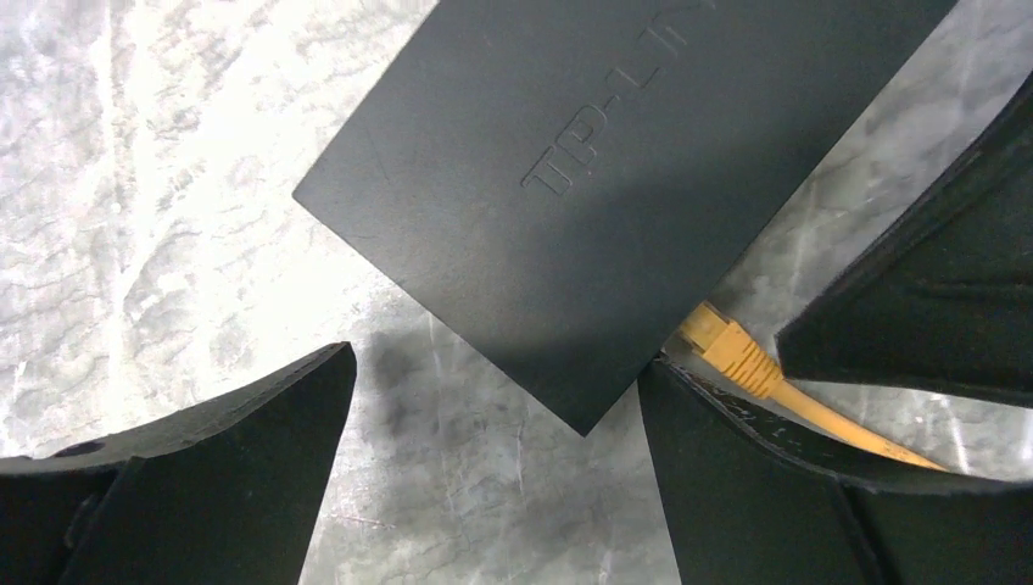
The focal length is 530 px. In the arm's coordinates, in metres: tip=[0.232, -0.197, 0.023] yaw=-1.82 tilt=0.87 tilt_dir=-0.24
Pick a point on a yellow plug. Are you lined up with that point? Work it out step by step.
Yellow plug: pixel (726, 346)
Spot straight below the gripper: (493, 357)
Error right in the image ≈ 0.063 m
Error up in the image ≈ 0.005 m
Image right, in the arm's axes = (cos(yaw), sin(yaw)) = (cos(-1.82), sin(-1.82)) = (-0.247, -0.969)
Image up, in the arm's axes = (-sin(yaw), cos(yaw)) = (0.969, -0.247)
Move = error right × image right + error up × image up = 0.063 × (-0.247, -0.969) + 0.005 × (0.969, -0.247) = (-0.011, -0.062) m
Target = tip + move = (0.232, -0.197) + (-0.011, -0.062) = (0.221, -0.259) m
Length of the move = √((-0.011)² + (-0.062)²) = 0.063 m
Lined up (within 0.02 m)? 0.063 ≥ 0.02, so no
